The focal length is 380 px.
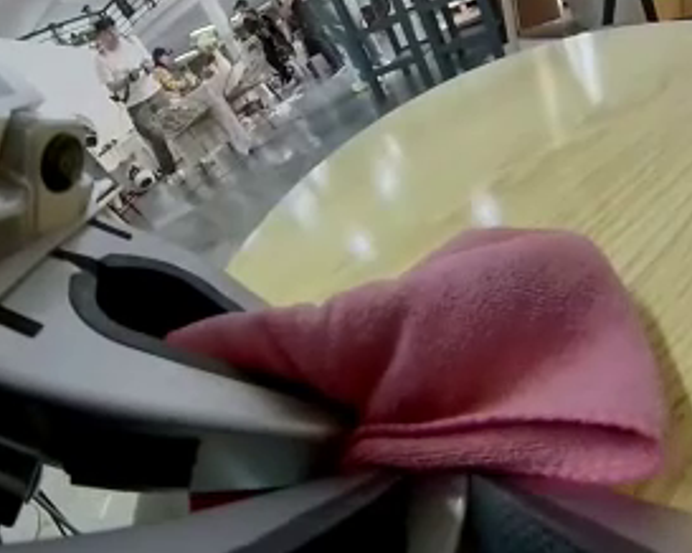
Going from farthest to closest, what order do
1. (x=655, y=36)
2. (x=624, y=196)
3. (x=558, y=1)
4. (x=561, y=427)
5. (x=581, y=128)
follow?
1. (x=558, y=1)
2. (x=655, y=36)
3. (x=581, y=128)
4. (x=624, y=196)
5. (x=561, y=427)

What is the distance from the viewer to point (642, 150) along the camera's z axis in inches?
6.13

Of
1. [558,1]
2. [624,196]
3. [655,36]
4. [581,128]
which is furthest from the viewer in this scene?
[558,1]

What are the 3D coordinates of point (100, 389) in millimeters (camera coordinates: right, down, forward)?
(-54, 24, 78)

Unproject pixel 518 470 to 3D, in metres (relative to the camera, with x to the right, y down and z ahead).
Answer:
(0.045, 0.054, 0.089)

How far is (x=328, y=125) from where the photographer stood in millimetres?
2795

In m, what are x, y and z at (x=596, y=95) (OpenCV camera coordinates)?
(0.174, -0.133, 0.217)

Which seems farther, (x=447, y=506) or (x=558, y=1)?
(x=558, y=1)

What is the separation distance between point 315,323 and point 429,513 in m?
0.067

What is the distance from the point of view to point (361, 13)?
226.5cm

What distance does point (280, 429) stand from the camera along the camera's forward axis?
9.4cm

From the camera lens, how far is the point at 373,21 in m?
2.241

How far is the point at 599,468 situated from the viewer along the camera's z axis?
8.1cm

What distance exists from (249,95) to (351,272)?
11.840ft

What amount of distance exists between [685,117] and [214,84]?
3.379 m

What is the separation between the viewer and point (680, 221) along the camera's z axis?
11.6 centimetres

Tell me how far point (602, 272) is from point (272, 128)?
388.9 centimetres

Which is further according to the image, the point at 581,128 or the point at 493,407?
the point at 581,128

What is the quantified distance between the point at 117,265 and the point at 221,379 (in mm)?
56

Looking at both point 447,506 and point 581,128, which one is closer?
point 447,506

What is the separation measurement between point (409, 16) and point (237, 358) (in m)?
2.625

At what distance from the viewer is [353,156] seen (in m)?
0.346

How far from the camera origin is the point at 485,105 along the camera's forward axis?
0.290m
